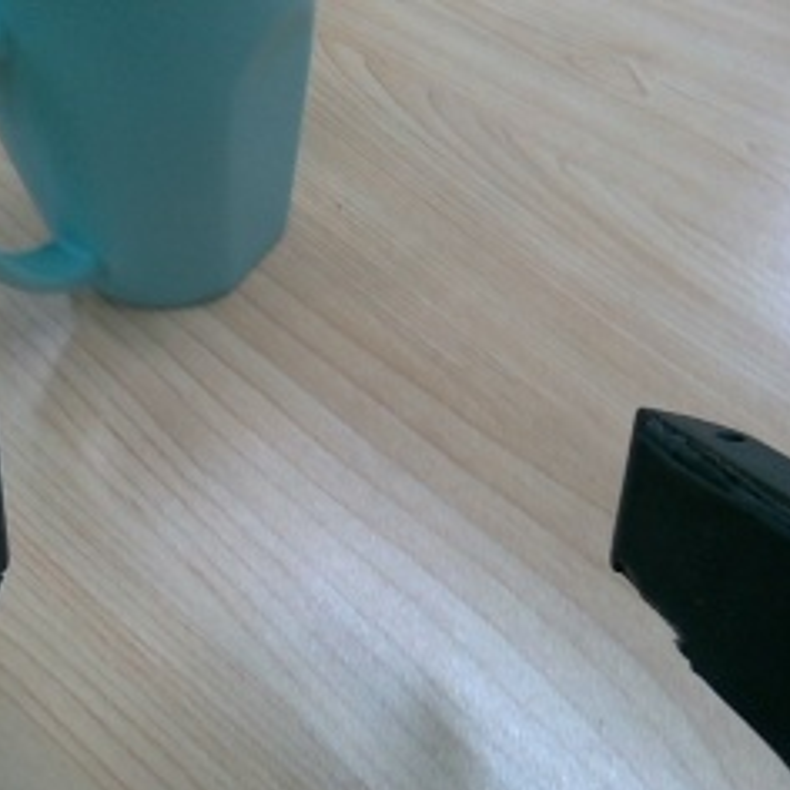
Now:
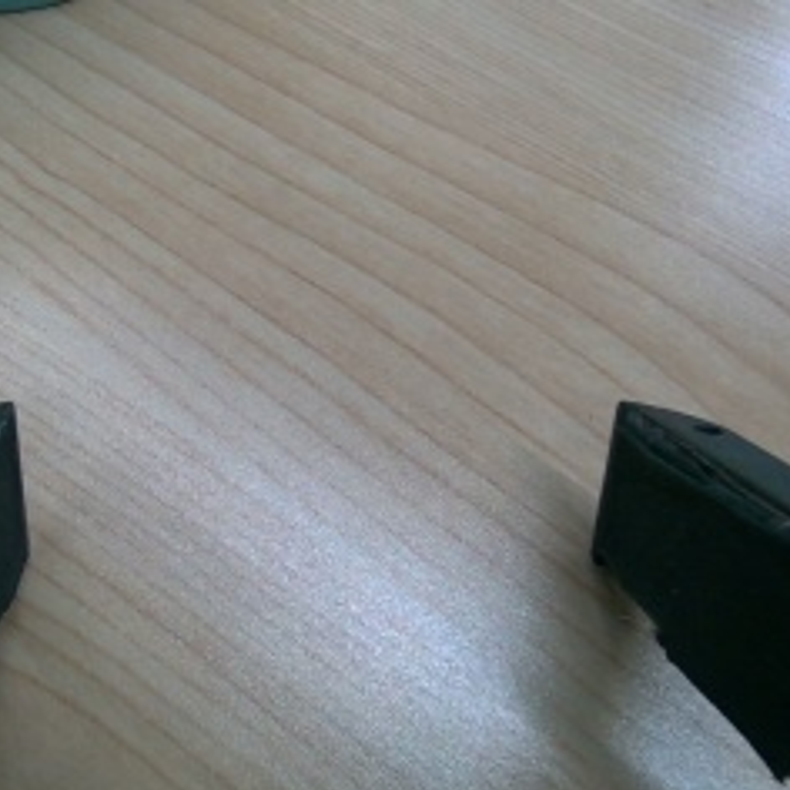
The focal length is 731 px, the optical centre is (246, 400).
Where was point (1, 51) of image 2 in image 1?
[160, 346]
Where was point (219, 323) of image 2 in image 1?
[322, 611]
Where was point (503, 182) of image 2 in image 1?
[546, 499]
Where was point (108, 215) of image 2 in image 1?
[241, 507]
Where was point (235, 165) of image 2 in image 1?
[338, 468]
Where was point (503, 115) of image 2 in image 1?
[550, 434]
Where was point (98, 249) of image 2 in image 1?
[233, 537]
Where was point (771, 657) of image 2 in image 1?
on the gripper
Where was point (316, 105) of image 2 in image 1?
[402, 414]
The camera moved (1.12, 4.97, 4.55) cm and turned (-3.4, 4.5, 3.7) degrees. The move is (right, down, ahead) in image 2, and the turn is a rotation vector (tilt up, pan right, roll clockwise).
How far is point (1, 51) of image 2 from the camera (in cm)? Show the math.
Same point in image 1: (160, 346)
Lens distortion: small
With the camera's turn undone = (160, 346) rotated by (3.4, -4.5, -3.7) degrees = (96, 309)
Shift in y = 309 - 51 = 258 px
Pixels from centre = 309 - 400 = -91 px
Depth = (focal length * move down - pixels from centre * move ahead) / shift = (731 * 4.97 - (-91) * 4.55) / 258 = (3633.07 - (-414.05)) / 258 = 4047.12 / 258 = 15.7 cm
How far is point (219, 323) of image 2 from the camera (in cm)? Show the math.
Same point in image 1: (322, 611)
Lens distortion: small
With the camera's turn undone = (322, 611) rotated by (3.4, -4.5, -3.7) degrees = (275, 560)
Shift in y = 560 - 323 = 237 px
Pixels from centre = 560 - 400 = 160 px
Depth = (focal length * move down - pixels from centre * move ahead) / shift = (731 * 4.97 - 160 * 4.55) / 237 = (3633.07 - 728) / 237 = 2905.07 / 237 = 12.3 cm
